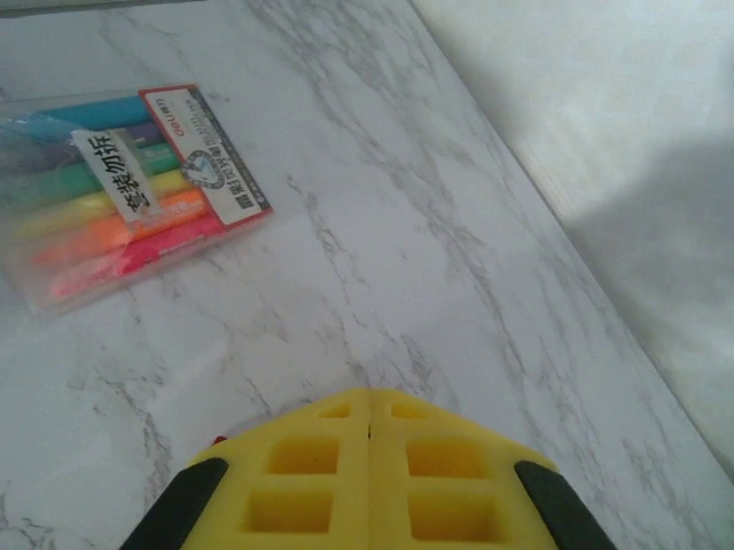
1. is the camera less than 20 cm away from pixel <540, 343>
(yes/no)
no
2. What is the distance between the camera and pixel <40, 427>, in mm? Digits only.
182
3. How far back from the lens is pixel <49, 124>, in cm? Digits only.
21.4
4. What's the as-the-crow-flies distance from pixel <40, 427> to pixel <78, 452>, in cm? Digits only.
1.8
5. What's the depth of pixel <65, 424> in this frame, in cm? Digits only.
18.7
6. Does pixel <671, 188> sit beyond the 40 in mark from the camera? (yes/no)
no
